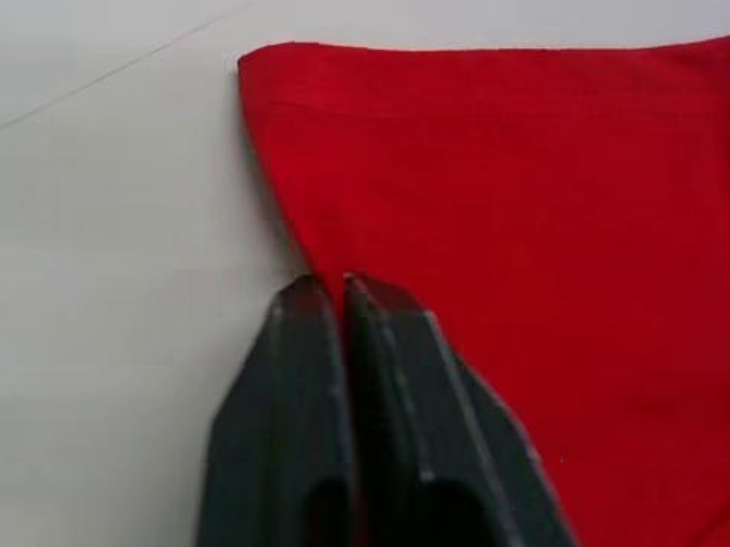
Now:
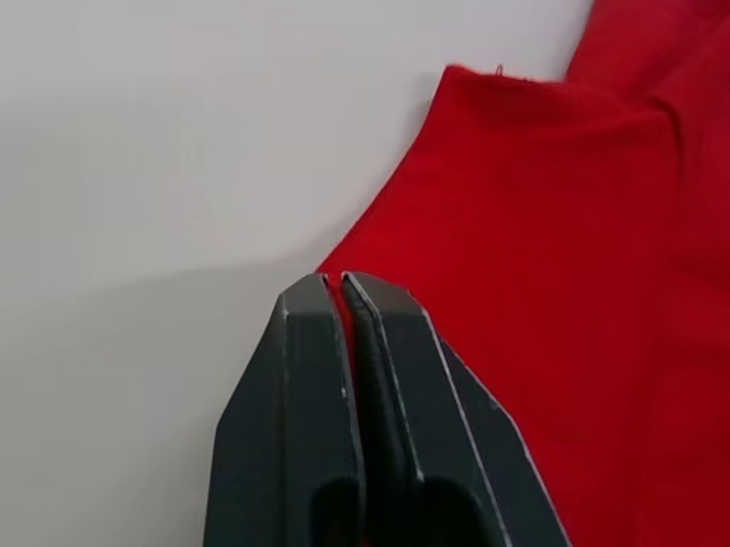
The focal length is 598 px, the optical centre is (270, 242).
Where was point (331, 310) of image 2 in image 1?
on the gripper
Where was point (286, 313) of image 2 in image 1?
on the gripper
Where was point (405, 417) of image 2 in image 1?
on the gripper
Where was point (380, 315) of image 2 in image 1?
on the gripper
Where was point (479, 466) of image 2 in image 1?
on the gripper
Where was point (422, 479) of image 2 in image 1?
on the gripper
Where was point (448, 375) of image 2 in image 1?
on the gripper
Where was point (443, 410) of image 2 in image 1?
on the gripper
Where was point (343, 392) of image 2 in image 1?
on the gripper
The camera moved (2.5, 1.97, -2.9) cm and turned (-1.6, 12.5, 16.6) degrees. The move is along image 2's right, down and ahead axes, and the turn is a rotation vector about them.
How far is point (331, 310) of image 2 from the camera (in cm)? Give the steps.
Match in image 1: it moves with the camera, so can't triangulate
Depth ≈ 7.4 cm
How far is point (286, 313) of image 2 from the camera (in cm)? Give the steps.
Match in image 1: it moves with the camera, so can't triangulate
Depth ≈ 7.3 cm
